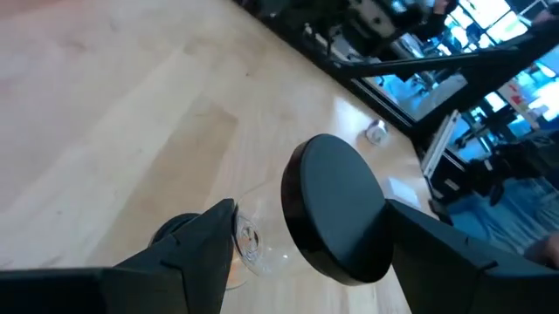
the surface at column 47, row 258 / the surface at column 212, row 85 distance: 0.22 m.
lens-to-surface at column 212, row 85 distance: 0.31 m.
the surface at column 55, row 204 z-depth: 0.16 m.
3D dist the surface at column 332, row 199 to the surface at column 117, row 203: 0.15 m.
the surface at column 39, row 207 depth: 0.15 m.
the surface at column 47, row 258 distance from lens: 0.14 m.
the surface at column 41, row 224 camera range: 0.15 m.
